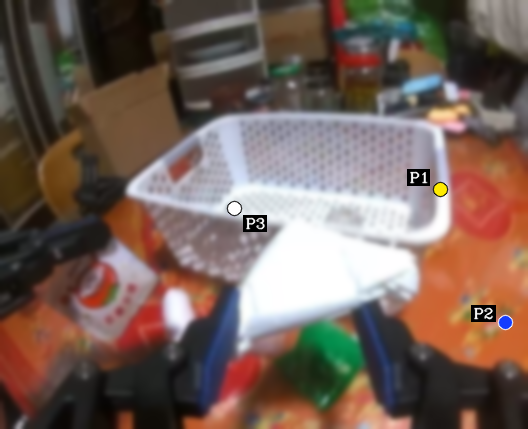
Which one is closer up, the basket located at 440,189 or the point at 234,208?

basket located at 440,189

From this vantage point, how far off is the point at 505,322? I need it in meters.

0.217

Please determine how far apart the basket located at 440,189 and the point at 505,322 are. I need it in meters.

0.164

